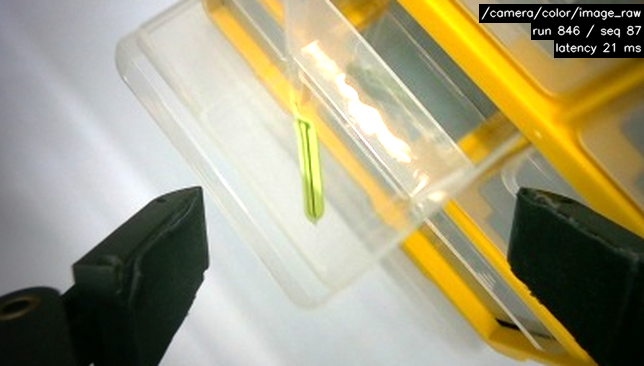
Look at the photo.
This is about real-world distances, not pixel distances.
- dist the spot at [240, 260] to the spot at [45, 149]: 7.6 in
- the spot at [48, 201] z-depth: 12.1 in
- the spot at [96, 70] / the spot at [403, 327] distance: 13.9 in
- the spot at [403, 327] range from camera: 12.0 in
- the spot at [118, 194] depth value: 12.4 in
